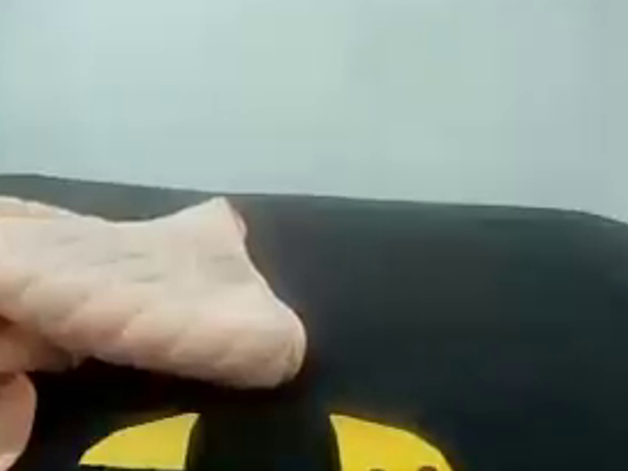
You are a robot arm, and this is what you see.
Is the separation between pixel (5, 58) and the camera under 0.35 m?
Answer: No
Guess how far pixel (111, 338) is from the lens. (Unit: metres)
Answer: ~0.117 m
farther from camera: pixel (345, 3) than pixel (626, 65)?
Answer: Yes
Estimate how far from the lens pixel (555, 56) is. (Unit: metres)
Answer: ~0.496 m
